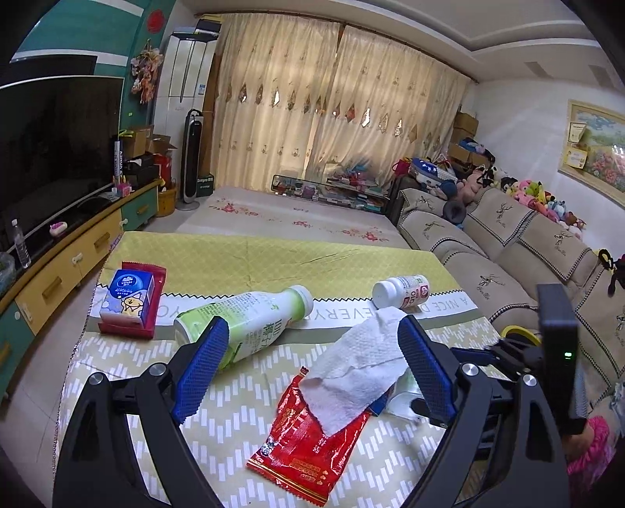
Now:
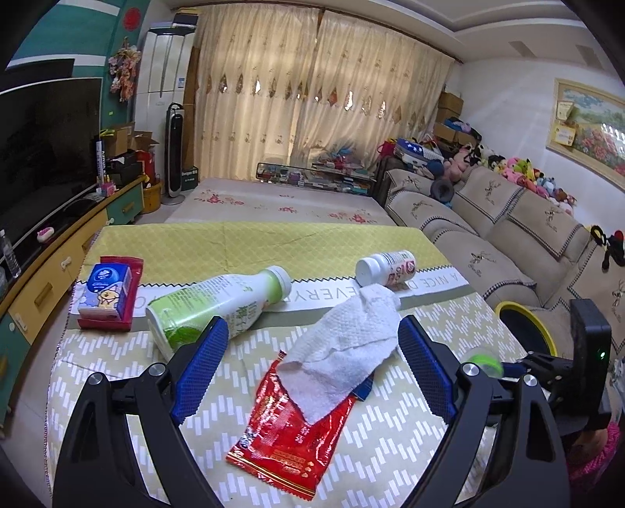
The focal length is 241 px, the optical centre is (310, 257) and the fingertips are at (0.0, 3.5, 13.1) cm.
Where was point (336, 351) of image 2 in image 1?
[354, 368]
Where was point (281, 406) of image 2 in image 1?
[301, 418]
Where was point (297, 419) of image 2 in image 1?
[315, 430]
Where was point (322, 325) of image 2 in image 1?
[341, 344]
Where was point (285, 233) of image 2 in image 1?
[306, 252]
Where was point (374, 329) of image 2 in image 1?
[391, 349]
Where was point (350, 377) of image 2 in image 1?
[368, 394]
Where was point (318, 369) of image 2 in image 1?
[337, 385]
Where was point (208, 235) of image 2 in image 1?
[231, 249]
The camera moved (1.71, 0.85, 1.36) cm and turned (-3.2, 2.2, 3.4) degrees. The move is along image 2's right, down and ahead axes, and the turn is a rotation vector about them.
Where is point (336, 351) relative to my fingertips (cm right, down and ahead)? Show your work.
Same point in image 1: (354, 368)
Lens distortion: too large to triangulate
Depth: about 20.8 cm
Right of the camera: about 2.4 cm
Down from the camera: about 8.5 cm
From the fingertips = (right, down, depth) - fingertips = (2.4, 8.5, 20.8) - (0.0, 3.5, 13.1) = (2.4, 5.0, 7.7) cm
Would closing now pinch that exact spot? no
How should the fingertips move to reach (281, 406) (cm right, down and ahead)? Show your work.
Same point in image 1: (301, 418)
Lens distortion: too large to triangulate
Depth: about 16.5 cm
Right of the camera: about -2.3 cm
Down from the camera: about 11.9 cm
From the fingertips = (right, down, depth) - fingertips = (-2.3, 11.9, 16.5) - (0.0, 3.5, 13.1) = (-2.3, 8.4, 3.4) cm
Would closing now pinch that exact spot? no
